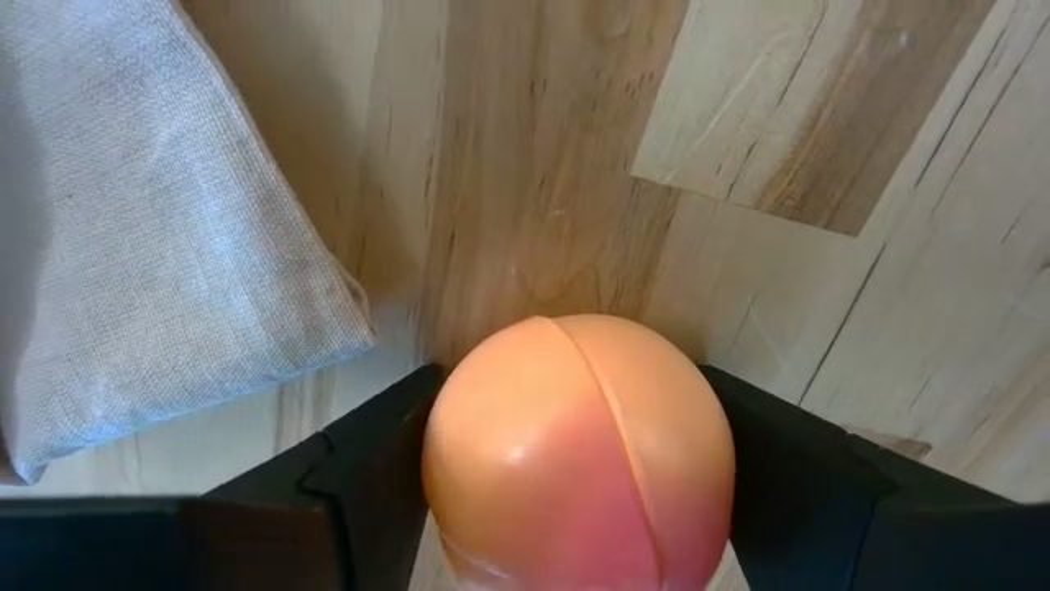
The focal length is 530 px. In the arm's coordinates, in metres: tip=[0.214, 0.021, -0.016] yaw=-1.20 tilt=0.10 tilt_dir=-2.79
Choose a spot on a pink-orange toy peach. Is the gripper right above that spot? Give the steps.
Pink-orange toy peach: pixel (578, 452)
Going straight down, the gripper lands at: (578, 395)
Gap right in the picture ≈ -0.003 m
Gap up in the picture ≈ 0.014 m (measured in the arm's xy plane; from this camera angle, the point appears below the landing spot)
Picture right, in the arm's axes = (cos(yaw), sin(yaw)) = (cos(-1.20), sin(-1.20)) = (0.362, -0.932)
Picture up, in the arm's axes = (-sin(yaw), cos(yaw)) = (0.932, 0.362)
Move = gap right · picture right + gap up · picture up = -0.003 · (0.362, -0.932) + 0.014 · (0.932, 0.362) = (0.012, 0.008) m
Target = tip + move = (0.214, 0.021) + (0.012, 0.008) = (0.226, 0.029) m
Distance to move = √(0.012² + 0.008²) = 0.014 m
Lined up (within 0.02 m)? 0.014 < 0.02, so yes
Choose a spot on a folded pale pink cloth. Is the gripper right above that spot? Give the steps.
Folded pale pink cloth: pixel (148, 230)
Going straight down, the gripper lands at: (578, 395)
Gap right in the picture ≈ -0.074 m
Gap up in the picture ≈ 0.038 m
Picture right, in the arm's axes = (cos(yaw), sin(yaw)) = (cos(-1.20), sin(-1.20)) = (0.362, -0.932)
Picture up, in the arm's axes = (-sin(yaw), cos(yaw)) = (0.932, 0.362)
Move = gap right · picture right + gap up · picture up = -0.074 · (0.362, -0.932) + 0.038 · (0.932, 0.362) = (0.009, 0.083) m
Target = tip + move = (0.214, 0.021) + (0.009, 0.083) = (0.223, 0.104) m
Distance to move = √(0.009² + 0.083²) = 0.083 m
Lined up (within 0.02 m)? 0.083 ≥ 0.02, so no
